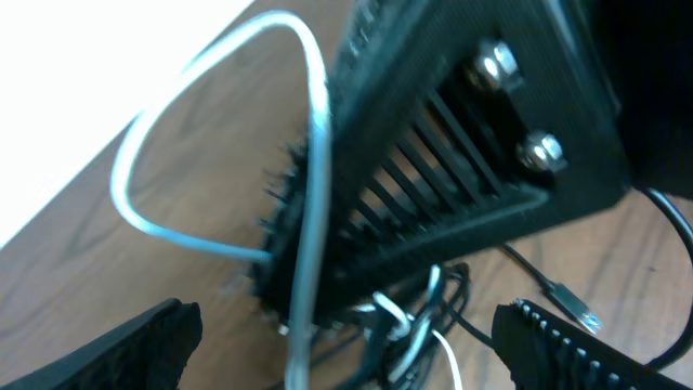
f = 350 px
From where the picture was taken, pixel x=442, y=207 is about 8cm away.
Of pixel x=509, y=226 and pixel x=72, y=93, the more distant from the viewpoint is pixel x=72, y=93.
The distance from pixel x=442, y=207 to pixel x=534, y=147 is 2cm.
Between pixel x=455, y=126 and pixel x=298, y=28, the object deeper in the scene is pixel x=298, y=28.
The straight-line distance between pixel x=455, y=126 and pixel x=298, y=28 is 54cm.
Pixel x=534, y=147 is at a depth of 6cm.
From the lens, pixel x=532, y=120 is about 6cm away.
